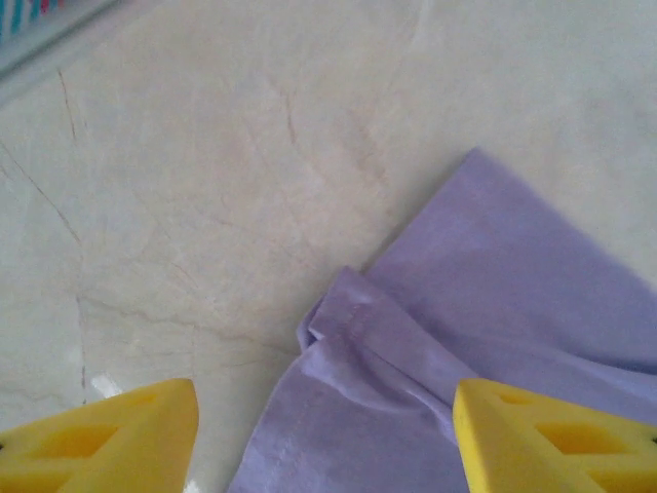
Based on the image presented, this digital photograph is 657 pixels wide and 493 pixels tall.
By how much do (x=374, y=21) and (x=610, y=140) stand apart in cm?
13.2

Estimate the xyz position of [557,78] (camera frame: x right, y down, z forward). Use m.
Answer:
(0.118, -0.085, 0.200)

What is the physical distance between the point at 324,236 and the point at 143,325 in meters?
0.092

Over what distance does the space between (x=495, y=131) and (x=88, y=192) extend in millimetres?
195

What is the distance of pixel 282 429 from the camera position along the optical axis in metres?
0.178

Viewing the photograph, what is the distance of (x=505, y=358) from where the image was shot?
19.2 cm

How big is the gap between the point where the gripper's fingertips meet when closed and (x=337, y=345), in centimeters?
9.0

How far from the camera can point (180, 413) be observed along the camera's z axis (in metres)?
0.084

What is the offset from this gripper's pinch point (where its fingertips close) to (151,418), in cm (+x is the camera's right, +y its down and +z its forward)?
(-3.1, -0.5, -2.1)

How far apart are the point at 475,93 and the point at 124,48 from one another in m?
0.169

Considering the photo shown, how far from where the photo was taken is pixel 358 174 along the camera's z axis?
0.191 metres

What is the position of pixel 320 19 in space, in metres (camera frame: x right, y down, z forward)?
(-0.001, -0.111, 0.194)

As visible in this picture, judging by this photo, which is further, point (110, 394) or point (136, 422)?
point (110, 394)

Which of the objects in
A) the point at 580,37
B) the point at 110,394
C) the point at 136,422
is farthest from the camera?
the point at 580,37

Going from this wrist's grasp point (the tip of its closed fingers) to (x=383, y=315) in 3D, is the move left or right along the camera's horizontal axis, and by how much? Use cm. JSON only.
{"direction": "right", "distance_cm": 2.8}

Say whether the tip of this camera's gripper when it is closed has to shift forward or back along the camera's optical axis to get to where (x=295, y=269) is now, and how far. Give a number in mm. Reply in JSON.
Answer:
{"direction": "forward", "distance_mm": 95}

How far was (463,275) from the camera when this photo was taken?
0.193m

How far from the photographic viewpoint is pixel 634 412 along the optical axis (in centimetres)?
19.5

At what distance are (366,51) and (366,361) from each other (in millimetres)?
147

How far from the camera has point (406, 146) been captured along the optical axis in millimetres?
194

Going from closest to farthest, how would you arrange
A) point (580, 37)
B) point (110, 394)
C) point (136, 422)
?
point (136, 422)
point (110, 394)
point (580, 37)

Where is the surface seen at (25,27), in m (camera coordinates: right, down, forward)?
(-0.138, -0.103, 0.186)

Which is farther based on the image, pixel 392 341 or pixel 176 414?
pixel 392 341

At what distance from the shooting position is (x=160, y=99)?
187mm

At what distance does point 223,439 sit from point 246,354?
39 millimetres

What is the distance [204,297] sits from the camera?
0.605ft

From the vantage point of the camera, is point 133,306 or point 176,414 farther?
point 133,306
